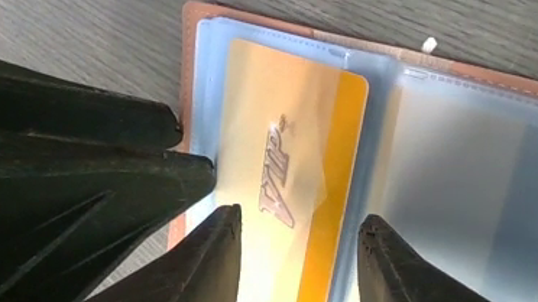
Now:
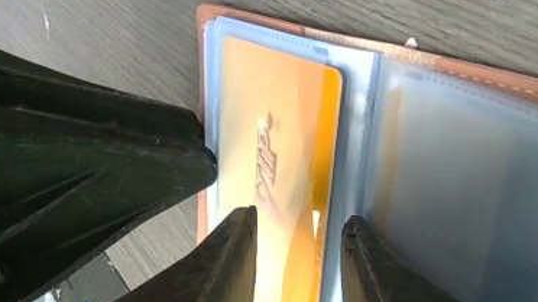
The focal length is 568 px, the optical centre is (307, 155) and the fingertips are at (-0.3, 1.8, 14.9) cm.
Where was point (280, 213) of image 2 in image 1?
[290, 213]
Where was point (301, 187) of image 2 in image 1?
[314, 187]
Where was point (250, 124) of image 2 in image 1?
[258, 127]
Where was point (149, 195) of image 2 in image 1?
[154, 211]
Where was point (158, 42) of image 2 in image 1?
[129, 41]
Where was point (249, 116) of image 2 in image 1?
[257, 118]
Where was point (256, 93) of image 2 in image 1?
[266, 95]
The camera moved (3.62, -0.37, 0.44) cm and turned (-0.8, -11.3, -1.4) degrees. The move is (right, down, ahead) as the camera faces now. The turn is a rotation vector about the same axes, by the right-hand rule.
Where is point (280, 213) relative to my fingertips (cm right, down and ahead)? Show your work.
In image 1: (290, 213)
Lens distortion: small
Corrected for the turn = (290, 213) rotated by (0.8, 11.3, 1.4) degrees = (402, 207)
Disparity in x = 402 - 280 = 122 px
Pixels from centre = 402 - 307 = 95 px
Depth = (focal length * move right - pixels from centre * move ahead) / disparity = (568 * 3.62 - 95 * 0.44) / 122 = (2056.16 - 41.8) / 122 = 2014.36 / 122 = 16.5 cm
Right of the camera = (x - centre x) * depth / focal length = (280 - 307) * 16.5 / 568 = -0.8 cm
Down from the camera = (y - centre y) * depth / focal length = (213 - 155) * 16.5 / 568 = 1.7 cm
Offset = (right, down, depth) - fingertips = (-0.8, 1.7, 16.5) - (-0.3, 1.8, 14.9) = (-0.5, -0.1, 1.6) cm
Between the fingers? maybe
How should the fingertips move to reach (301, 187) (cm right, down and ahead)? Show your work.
In image 1: (314, 187)
Lens distortion: small
Corrected for the turn = (314, 187) rotated by (0.8, 11.3, 1.4) degrees = (427, 181)
Disparity in x = 427 - 301 = 126 px
Pixels from centre = 427 - 307 = 120 px
Depth = (focal length * move right - pixels from centre * move ahead) / disparity = (568 * 3.62 - 120 * 0.44) / 126 = (2056.16 - 52.8) / 126 = 2003.36 / 126 = 15.9 cm
Right of the camera = (x - centre x) * depth / focal length = (301 - 307) * 15.9 / 568 = -0.2 cm
Down from the camera = (y - centre y) * depth / focal length = (187 - 155) * 15.9 / 568 = 0.9 cm
Offset = (right, down, depth) - fingertips = (-0.2, 0.9, 15.9) - (-0.3, 1.8, 14.9) = (0.1, -0.9, 1.0) cm
Between the fingers? maybe
